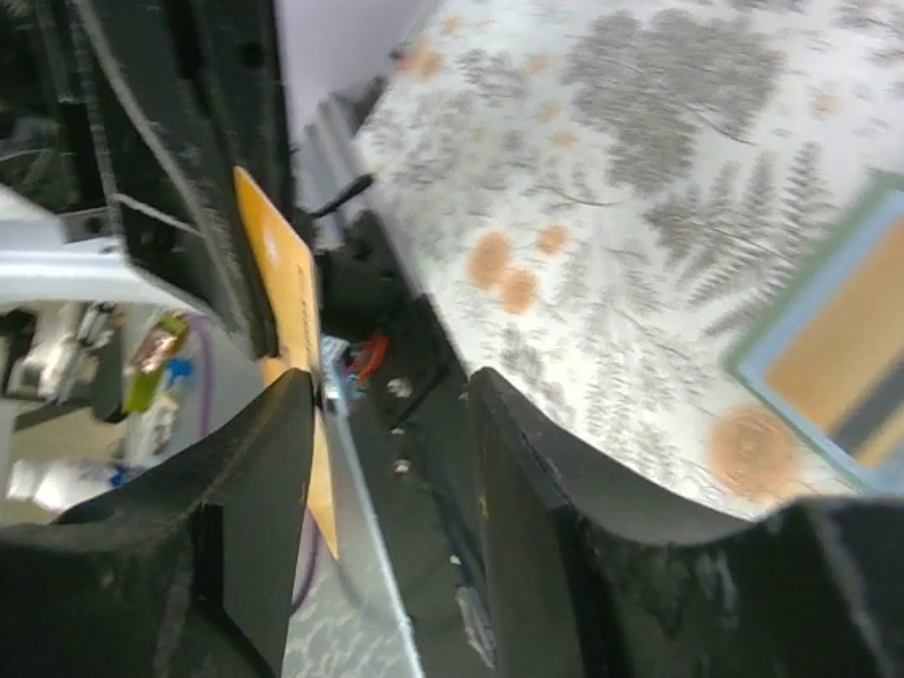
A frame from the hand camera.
Forward distance along the approach axis, fingertips to the gold card located at column 283, row 256? Answer in metres. Reply in plain English.
Approx. 0.020 m.
How far must I translate sideways so my jaws align with the gold card located at column 283, row 256? Answer in metres. Reply in plain English.
My estimate is 0.022 m left.
